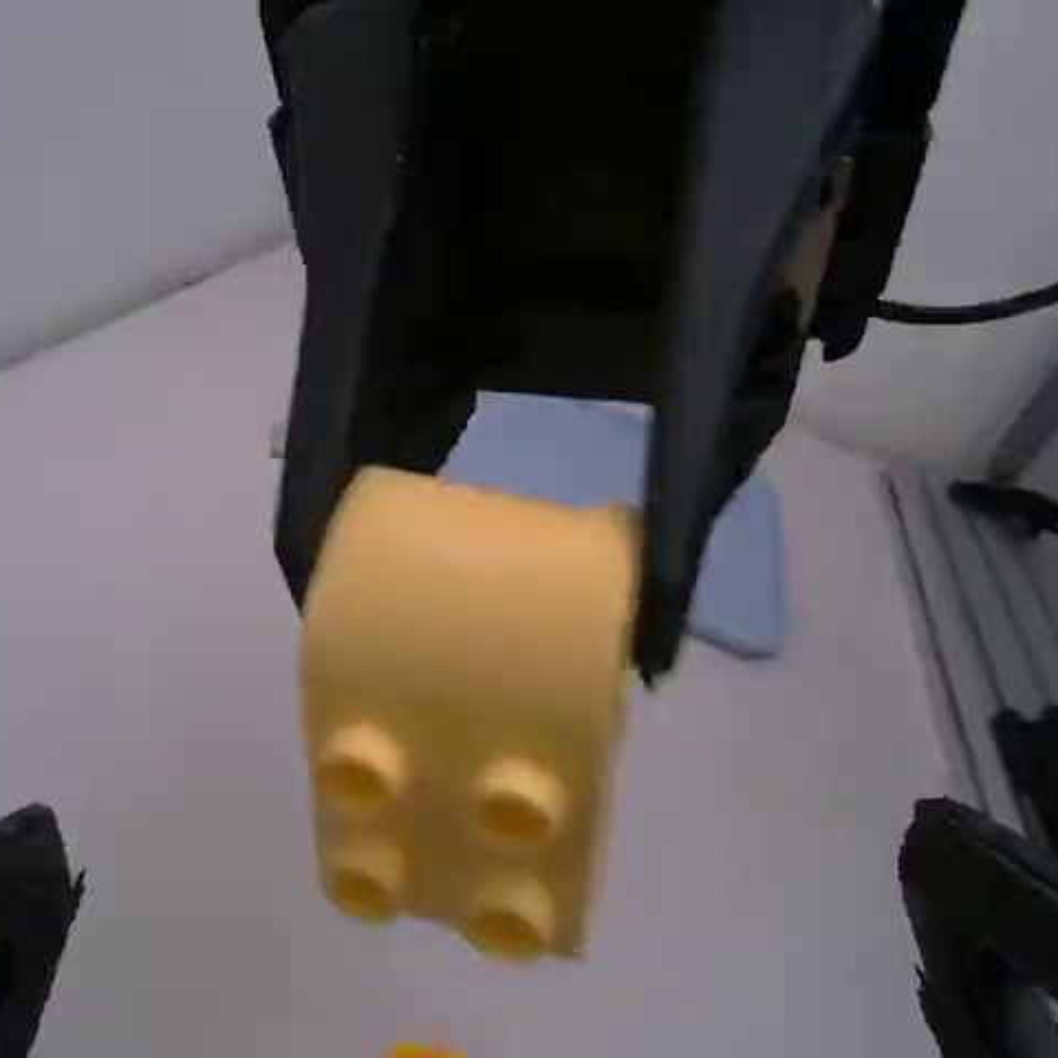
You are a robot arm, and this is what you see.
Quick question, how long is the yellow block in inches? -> 1.7
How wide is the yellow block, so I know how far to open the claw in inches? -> 1.2
